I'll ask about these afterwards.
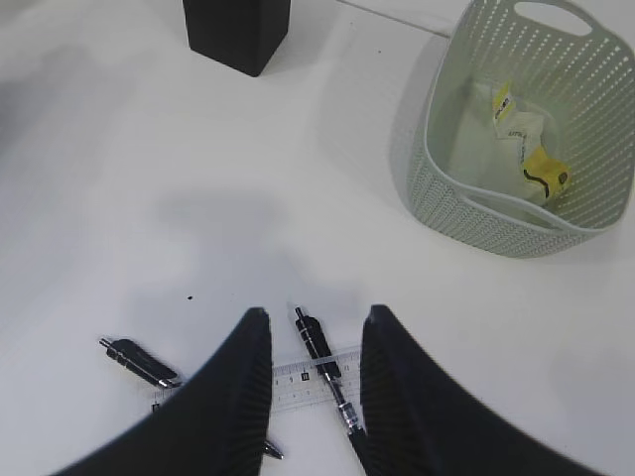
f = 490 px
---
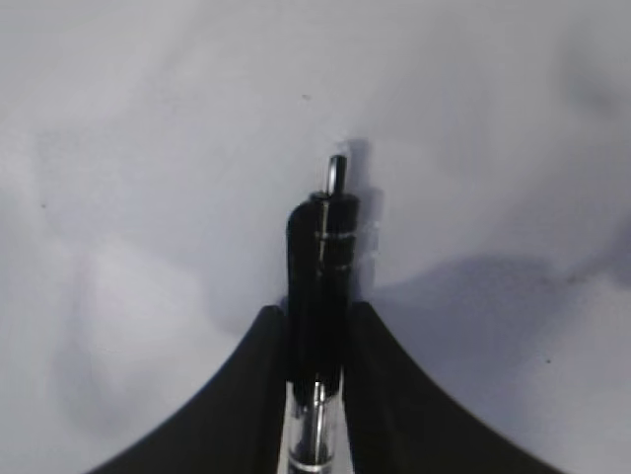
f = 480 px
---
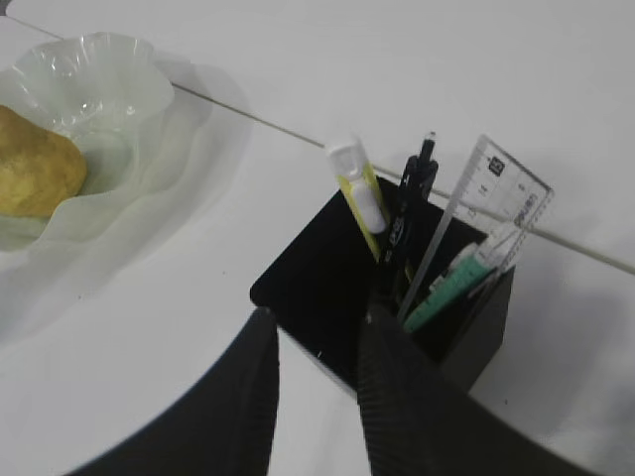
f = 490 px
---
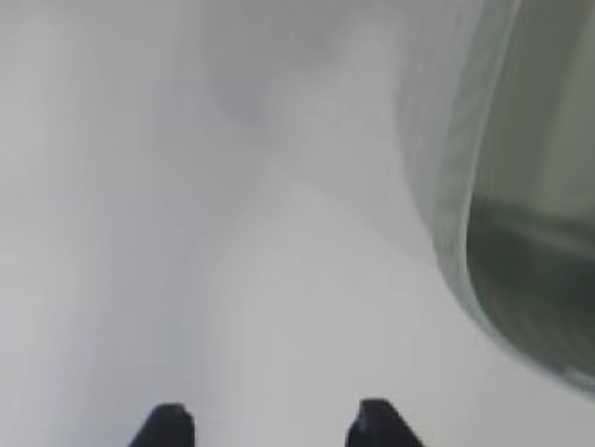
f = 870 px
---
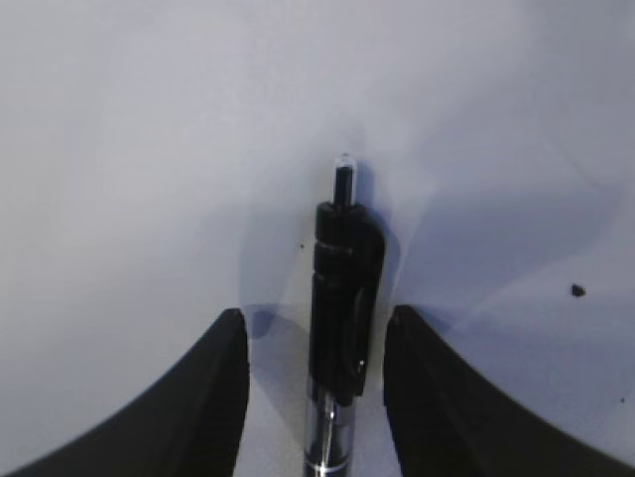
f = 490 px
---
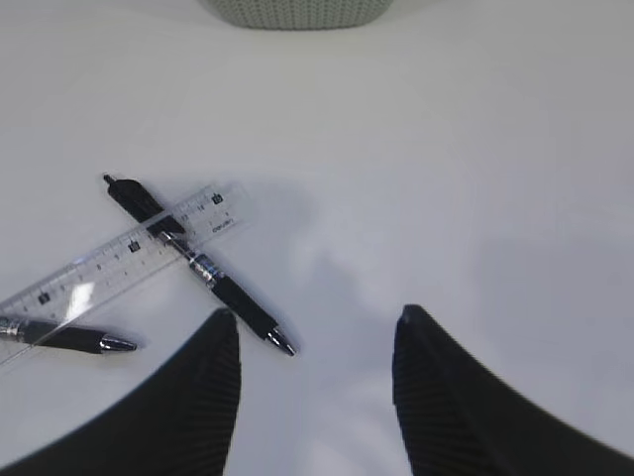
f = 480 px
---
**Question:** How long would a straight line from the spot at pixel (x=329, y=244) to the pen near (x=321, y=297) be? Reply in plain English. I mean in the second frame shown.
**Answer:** The spot at pixel (x=329, y=244) and the pen near (x=321, y=297) are 13mm apart.

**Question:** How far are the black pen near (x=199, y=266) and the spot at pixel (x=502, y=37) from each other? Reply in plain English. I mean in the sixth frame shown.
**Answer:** Between the black pen near (x=199, y=266) and the spot at pixel (x=502, y=37), the distance is 242mm.

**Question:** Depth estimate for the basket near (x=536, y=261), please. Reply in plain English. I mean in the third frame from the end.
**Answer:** The estimated depth of the basket near (x=536, y=261) from the camera is 307mm.

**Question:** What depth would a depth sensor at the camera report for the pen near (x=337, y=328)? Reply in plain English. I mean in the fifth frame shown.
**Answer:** Relative to the camera, the pen near (x=337, y=328) sits at a depth of 114mm.

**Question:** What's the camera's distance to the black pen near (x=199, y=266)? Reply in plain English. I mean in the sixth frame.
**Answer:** Measured from the camera, the black pen near (x=199, y=266) is 255mm away.

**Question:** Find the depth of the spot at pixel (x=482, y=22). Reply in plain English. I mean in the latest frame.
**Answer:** The spot at pixel (x=482, y=22) is at a depth of 326mm.

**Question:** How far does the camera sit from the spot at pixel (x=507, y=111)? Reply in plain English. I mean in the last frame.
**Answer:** In camera coordinates, the spot at pixel (x=507, y=111) has a depth of 301mm.

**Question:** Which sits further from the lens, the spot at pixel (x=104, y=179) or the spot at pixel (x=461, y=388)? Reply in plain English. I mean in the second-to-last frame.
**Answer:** Looking at the spot at pixel (x=461, y=388) and the spot at pixel (x=104, y=179), the one further back is the spot at pixel (x=104, y=179).

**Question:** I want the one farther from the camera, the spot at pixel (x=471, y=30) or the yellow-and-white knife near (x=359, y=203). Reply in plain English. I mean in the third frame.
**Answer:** As for the spot at pixel (x=471, y=30) and the yellow-and-white knife near (x=359, y=203), the farther away is the spot at pixel (x=471, y=30).

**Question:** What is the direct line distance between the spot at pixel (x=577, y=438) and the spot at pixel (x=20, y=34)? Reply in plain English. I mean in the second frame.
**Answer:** A string stretched from the spot at pixel (x=577, y=438) to the spot at pixel (x=20, y=34) would measure 166mm.

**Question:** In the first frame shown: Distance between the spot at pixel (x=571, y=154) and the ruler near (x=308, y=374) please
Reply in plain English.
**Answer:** Straight-line distance, the spot at pixel (x=571, y=154) to the ruler near (x=308, y=374): 308mm.

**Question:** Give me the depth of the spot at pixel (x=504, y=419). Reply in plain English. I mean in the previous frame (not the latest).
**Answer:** The spot at pixel (x=504, y=419) lies at roughly 72mm from the camera.

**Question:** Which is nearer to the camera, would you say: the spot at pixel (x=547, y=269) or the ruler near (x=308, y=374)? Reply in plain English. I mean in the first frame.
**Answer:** Of the two, the spot at pixel (x=547, y=269) and the ruler near (x=308, y=374), the one nearest the camera is the ruler near (x=308, y=374).

